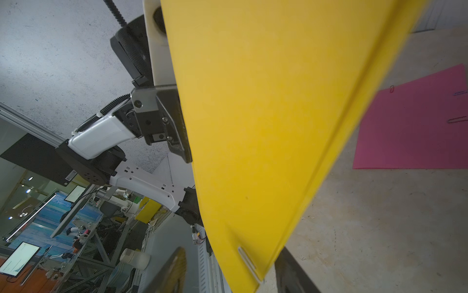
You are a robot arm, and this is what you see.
Identify whether the magenta document at column 415, row 126 is left or right of the gripper in the image. -> Right.
